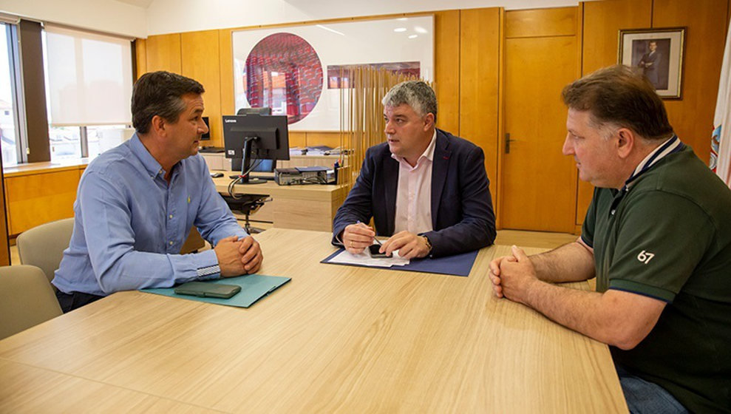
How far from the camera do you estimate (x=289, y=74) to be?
6.60 meters

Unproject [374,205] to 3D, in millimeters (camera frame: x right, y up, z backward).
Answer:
(42, 9, -2479)

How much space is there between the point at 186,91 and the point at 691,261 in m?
1.71

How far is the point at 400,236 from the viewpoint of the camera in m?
1.90

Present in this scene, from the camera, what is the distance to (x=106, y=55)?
696cm

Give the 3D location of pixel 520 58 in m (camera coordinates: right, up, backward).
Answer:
(1.72, 1.64, -5.77)

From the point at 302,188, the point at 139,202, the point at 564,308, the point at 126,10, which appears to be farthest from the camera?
the point at 126,10

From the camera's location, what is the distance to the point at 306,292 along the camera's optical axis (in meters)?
1.56

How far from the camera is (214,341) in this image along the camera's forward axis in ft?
4.01

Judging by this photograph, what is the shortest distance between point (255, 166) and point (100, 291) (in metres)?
2.98

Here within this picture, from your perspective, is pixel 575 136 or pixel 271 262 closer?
pixel 575 136

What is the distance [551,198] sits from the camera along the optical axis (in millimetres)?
5887

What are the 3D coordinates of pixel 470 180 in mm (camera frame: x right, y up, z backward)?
(466, 116, -2307)

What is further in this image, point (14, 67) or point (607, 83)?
point (14, 67)

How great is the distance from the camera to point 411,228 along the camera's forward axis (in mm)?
2449

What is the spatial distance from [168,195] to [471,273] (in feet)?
3.88

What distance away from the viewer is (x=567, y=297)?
1.31 m

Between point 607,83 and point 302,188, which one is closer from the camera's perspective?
point 607,83

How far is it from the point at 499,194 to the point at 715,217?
15.8 feet

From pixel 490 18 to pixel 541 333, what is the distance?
5105 mm

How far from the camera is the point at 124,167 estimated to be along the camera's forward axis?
1830 millimetres

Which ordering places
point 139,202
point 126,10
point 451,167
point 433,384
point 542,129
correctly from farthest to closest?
1. point 126,10
2. point 542,129
3. point 451,167
4. point 139,202
5. point 433,384

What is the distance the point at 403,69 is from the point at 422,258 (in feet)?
14.9
